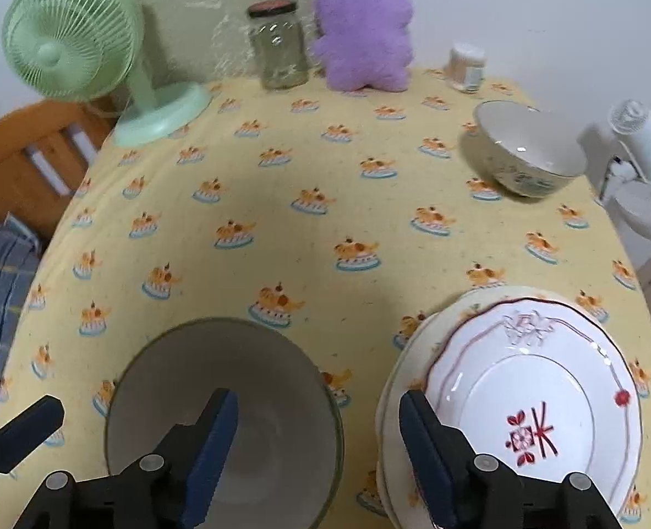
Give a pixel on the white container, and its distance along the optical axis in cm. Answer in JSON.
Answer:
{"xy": [466, 66], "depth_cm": 41.8}

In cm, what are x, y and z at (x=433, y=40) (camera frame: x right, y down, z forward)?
(18.3, -38.9, 46.6)

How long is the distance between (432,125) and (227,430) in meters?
0.416

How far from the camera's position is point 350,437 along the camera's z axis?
20.7cm

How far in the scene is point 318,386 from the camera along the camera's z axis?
144 millimetres

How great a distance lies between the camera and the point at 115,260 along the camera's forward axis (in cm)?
31.0

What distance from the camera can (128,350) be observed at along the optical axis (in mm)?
253

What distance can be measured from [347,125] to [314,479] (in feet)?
1.265

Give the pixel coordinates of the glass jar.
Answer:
(279, 46)

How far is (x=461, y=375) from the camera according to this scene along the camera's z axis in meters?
0.186

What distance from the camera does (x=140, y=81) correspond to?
0.407 metres

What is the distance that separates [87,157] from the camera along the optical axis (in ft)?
2.027

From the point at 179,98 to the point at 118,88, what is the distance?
199 mm

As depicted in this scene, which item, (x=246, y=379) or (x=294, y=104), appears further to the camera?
(x=294, y=104)

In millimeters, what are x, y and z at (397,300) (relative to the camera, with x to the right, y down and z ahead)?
(56, 28, 262)

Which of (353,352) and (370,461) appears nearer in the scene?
(370,461)

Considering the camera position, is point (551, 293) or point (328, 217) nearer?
point (551, 293)

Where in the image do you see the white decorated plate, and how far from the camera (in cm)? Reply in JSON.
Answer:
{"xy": [535, 412], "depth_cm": 18.1}

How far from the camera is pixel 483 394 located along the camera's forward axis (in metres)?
0.190

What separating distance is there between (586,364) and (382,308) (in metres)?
0.167
